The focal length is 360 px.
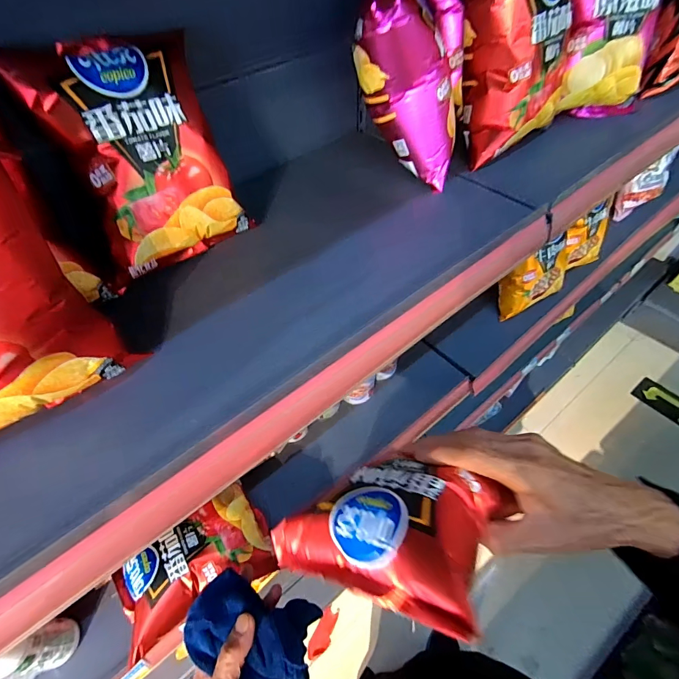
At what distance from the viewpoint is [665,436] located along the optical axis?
1.583m

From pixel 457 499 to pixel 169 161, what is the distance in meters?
0.360

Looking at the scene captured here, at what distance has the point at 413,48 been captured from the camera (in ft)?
1.213

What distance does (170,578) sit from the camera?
0.389 meters

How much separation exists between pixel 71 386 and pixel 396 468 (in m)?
0.251

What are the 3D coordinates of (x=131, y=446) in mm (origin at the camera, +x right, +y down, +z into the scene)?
(-155, 80, 259)

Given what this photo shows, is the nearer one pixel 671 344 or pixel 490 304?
pixel 490 304

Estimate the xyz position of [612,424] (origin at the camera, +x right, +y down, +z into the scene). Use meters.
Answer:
(1.214, 0.388, 1.654)

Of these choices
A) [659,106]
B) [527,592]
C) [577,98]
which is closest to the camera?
[577,98]

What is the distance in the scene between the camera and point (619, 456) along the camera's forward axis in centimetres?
158.5

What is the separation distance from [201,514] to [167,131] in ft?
1.415

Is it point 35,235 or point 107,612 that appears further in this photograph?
point 107,612

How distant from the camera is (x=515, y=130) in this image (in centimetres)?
44.9

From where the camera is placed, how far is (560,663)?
111.4cm

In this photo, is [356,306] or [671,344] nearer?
[356,306]

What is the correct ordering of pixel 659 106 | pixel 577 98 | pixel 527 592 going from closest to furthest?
pixel 577 98
pixel 659 106
pixel 527 592

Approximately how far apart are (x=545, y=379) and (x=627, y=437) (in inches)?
18.64

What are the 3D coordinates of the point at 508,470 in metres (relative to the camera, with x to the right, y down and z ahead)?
(0.123, 0.097, 0.266)

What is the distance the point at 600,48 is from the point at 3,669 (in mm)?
986

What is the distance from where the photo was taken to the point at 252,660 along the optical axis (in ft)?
1.049

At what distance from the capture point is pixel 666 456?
154.2cm

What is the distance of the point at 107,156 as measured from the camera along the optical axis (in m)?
0.291

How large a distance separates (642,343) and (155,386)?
2252mm
